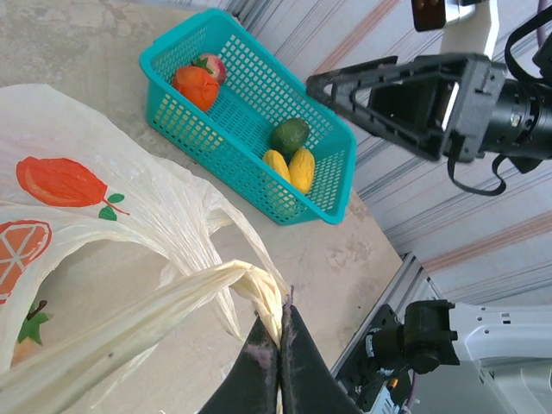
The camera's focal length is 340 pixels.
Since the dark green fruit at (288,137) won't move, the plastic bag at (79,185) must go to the right in the image to meet it.
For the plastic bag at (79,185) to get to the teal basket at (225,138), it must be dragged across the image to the right.
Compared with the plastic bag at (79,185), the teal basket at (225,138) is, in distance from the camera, farther.
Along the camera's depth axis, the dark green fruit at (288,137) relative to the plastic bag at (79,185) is farther.
